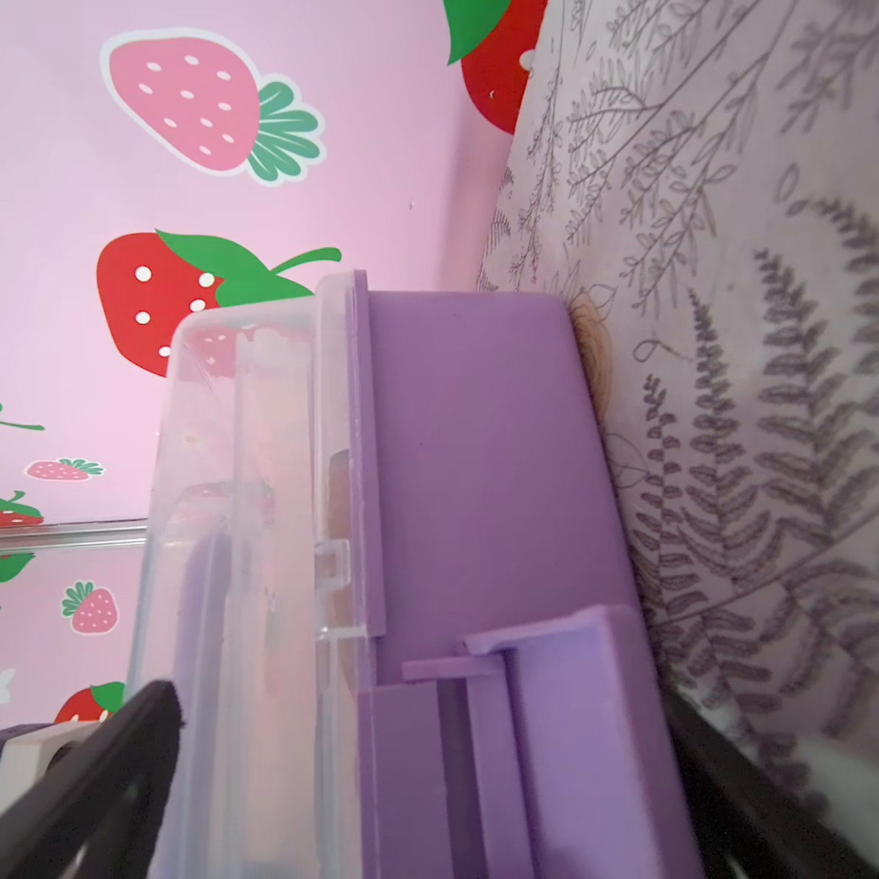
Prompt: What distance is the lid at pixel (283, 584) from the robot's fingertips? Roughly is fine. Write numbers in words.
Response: forty-four millimetres

